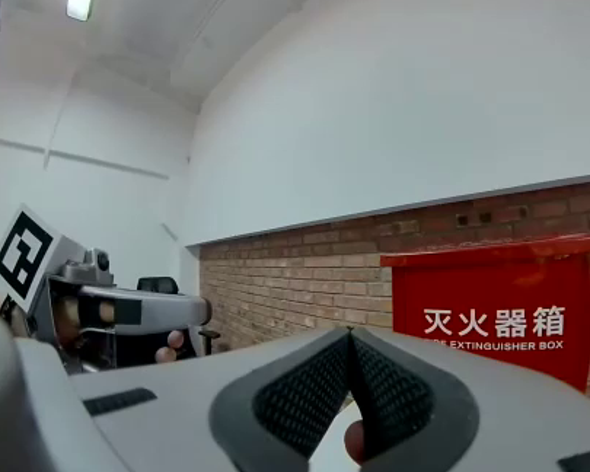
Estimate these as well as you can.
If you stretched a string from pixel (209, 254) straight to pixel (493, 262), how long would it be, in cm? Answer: 217 centimetres
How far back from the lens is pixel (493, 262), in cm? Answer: 24 centimetres
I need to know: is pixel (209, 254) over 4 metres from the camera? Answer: No
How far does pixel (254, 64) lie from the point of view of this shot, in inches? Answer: 61 inches
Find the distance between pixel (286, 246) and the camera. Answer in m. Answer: 1.25 metres
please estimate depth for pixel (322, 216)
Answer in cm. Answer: 86 centimetres
